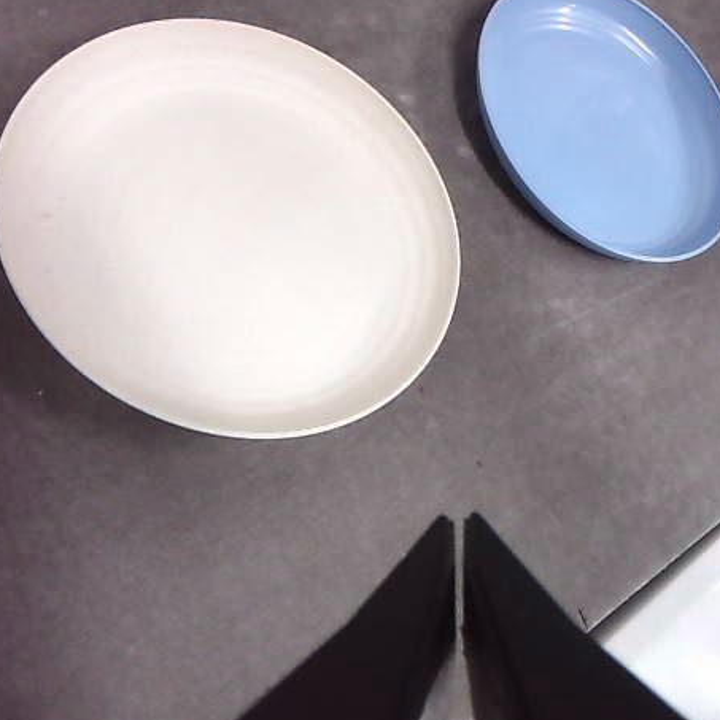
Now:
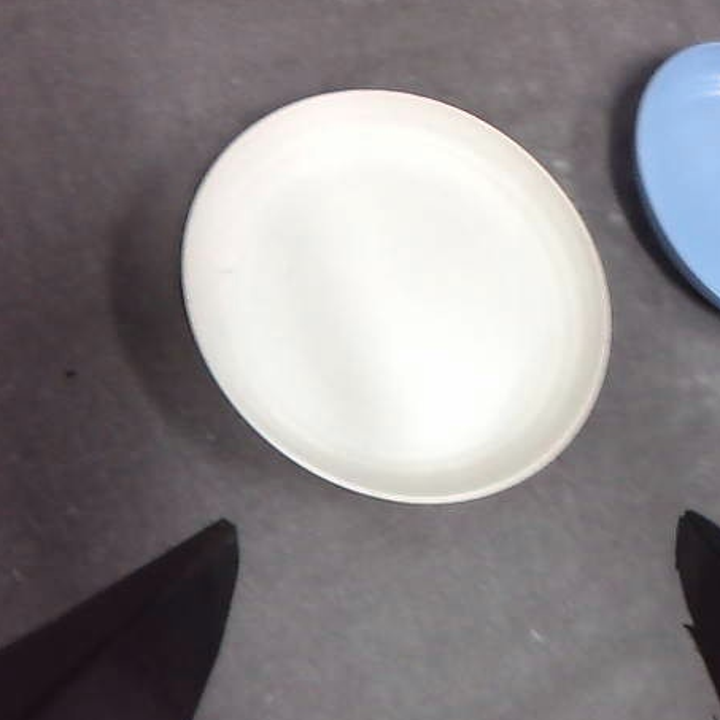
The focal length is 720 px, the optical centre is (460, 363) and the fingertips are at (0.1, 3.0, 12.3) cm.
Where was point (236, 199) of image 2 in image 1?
[49, 138]
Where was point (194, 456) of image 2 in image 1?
[23, 413]
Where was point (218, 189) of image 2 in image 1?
[26, 129]
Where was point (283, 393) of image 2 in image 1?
[119, 340]
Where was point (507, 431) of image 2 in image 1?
[364, 364]
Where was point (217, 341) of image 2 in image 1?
[40, 289]
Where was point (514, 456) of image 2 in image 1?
[372, 388]
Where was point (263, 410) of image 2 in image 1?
[97, 359]
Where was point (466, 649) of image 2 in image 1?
[337, 578]
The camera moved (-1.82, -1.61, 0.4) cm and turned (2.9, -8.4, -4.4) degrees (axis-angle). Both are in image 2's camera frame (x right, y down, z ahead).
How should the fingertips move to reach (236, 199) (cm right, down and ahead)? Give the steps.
Same point in image 1: (49, 138)
Lens distortion: small
With the camera's turn undone = (49, 138) rotated by (-2.9, 8.4, 4.4) degrees = (199, 166)
Disparity in x = 199 - 236 = -37 px
Pixels from centre = 199 - 460 = -261 px
Depth = (focal length * move right - pixels from centre * move ahead) / disparity = (720 * (-1.82) - (-261) * 0.4) / (-37) = (-1310.4 - (-104.4)) / (-37) = -1206 / (-37) = 32.6 cm
Right of the camera = (x - centre x) * depth / focal length = (236 - 460) * 32.6 / 720 = -10.1 cm
Down from the camera = (y - centre y) * depth / focal length = (199 - 363) * 32.6 / 720 = -7.4 cm
From the fingertips = (right, down, depth) - fingertips = (-10.1, -7.4, 32.6) - (0.1, 3.0, 12.3) = (-10.2, -10.4, 20.3) cm
Would closing now pinch that exact spot? no
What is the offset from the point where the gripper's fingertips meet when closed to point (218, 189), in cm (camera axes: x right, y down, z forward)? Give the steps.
Same point in image 1: (26, 129)
Lens distortion: small
With the camera's turn undone = (26, 129) rotated by (-2.9, 8.4, 4.4) degrees = (180, 158)
Disparity in x = 180 - 218 = -38 px
Pixels from centre = 180 - 460 = -280 px
Depth = (focal length * move right - pixels from centre * move ahead) / disparity = (720 * (-1.82) - (-280) * 0.4) / (-38) = (-1310.4 - (-112)) / (-38) = -1198.4 / (-38) = 31.5 cm
Right of the camera = (x - centre x) * depth / focal length = (218 - 460) * 31.5 / 720 = -10.6 cm
Down from the camera = (y - centre y) * depth / focal length = (189 - 363) * 31.5 / 720 = -7.6 cm
From the fingertips = (right, down, depth) - fingertips = (-10.6, -7.6, 31.5) - (0.1, 3.0, 12.3) = (-10.7, -10.6, 19.2) cm
Would closing now pinch that exact spot? no
